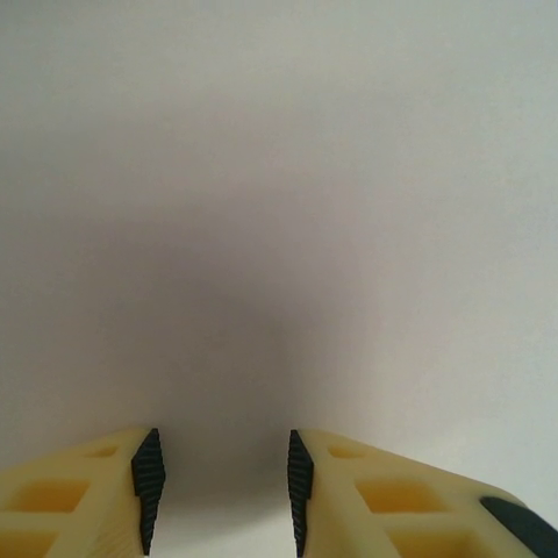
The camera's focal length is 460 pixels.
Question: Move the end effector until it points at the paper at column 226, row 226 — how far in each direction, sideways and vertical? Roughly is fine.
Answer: Approximately 0.00 m right and 0.04 m up.

